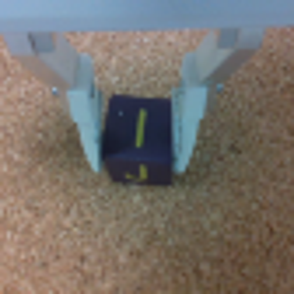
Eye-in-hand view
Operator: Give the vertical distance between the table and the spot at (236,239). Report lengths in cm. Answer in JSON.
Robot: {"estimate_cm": 0.0}
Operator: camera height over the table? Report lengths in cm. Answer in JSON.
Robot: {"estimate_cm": 19.4}
